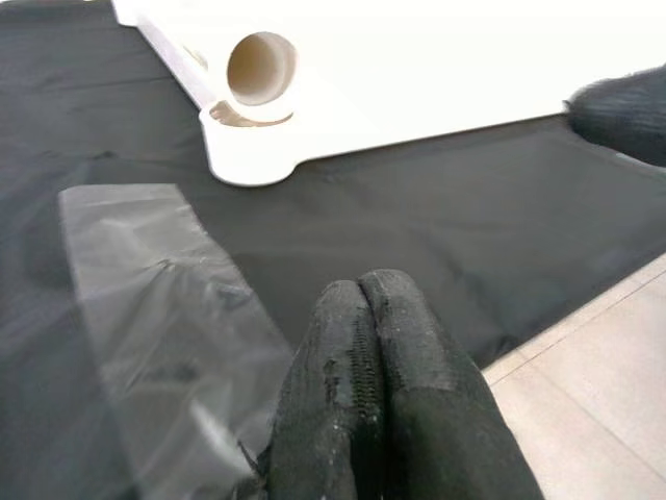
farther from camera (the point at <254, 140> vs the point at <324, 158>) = the point at <324, 158>
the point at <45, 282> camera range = 18.0cm
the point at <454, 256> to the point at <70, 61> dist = 40.1cm
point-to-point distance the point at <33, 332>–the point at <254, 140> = 14.9cm
